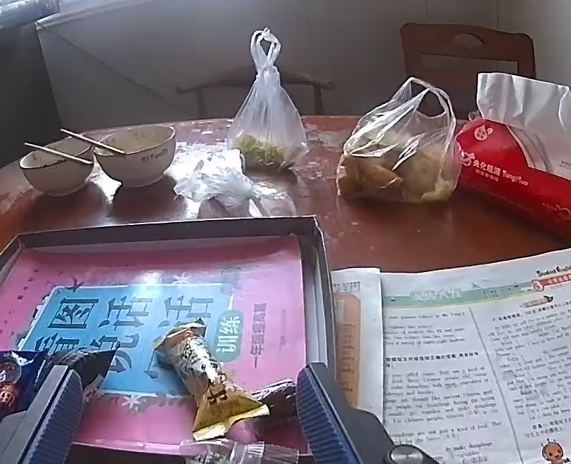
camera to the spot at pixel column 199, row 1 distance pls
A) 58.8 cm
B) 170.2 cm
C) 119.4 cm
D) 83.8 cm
C
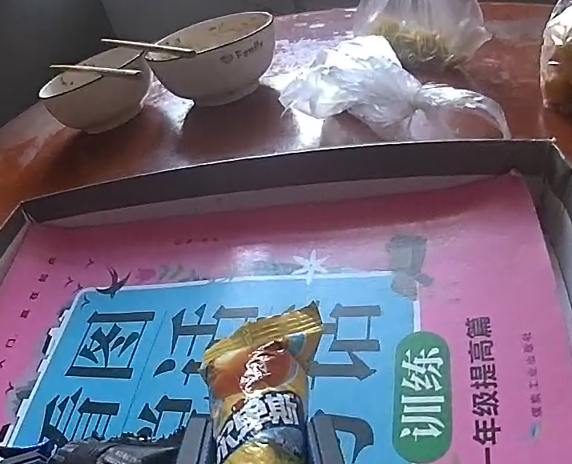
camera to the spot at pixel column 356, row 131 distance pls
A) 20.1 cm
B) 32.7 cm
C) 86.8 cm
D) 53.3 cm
B
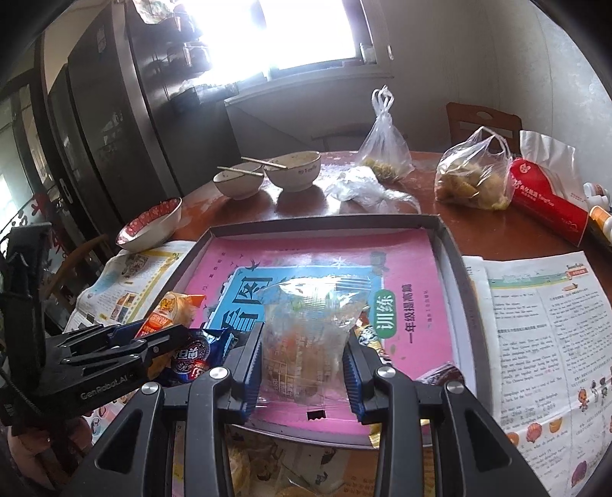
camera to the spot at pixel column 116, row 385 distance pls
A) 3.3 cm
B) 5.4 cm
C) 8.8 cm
C
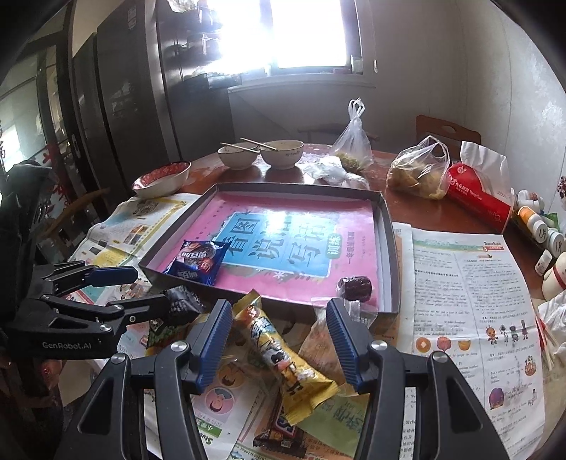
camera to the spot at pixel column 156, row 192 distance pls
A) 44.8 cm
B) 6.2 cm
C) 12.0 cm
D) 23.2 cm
A
